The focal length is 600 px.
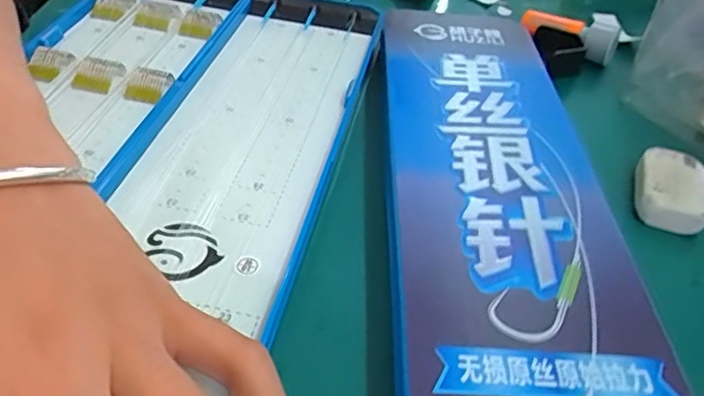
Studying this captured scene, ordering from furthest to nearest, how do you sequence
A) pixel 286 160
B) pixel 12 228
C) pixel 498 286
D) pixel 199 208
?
pixel 286 160 > pixel 199 208 > pixel 498 286 > pixel 12 228

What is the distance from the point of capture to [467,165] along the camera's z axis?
253 mm

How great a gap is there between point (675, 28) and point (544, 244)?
18.6 centimetres

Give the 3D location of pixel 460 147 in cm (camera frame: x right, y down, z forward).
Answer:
(4.8, -2.2, 26.2)

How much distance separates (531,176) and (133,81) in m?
0.203

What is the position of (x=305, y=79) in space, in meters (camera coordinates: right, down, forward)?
(-0.026, -0.066, 0.330)

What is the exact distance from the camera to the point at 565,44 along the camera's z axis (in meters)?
0.366

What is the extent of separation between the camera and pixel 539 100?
0.989ft

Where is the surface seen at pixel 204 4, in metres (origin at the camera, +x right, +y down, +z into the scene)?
(-0.095, -0.125, 0.382)

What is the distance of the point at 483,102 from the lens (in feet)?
0.957

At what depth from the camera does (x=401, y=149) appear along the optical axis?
255 millimetres

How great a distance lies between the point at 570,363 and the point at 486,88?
0.161 m

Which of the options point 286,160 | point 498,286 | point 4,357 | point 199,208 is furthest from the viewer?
point 286,160

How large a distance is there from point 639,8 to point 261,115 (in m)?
0.318

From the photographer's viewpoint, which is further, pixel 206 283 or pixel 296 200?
pixel 296 200

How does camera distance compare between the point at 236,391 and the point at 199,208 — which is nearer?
the point at 236,391

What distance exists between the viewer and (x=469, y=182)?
0.245 m

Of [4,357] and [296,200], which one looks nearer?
[4,357]

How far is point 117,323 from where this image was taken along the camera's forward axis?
0.543 ft

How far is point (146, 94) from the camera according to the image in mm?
299

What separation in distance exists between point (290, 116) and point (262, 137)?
0.021 m

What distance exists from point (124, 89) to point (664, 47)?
0.968ft

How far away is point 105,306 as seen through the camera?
16.8 cm
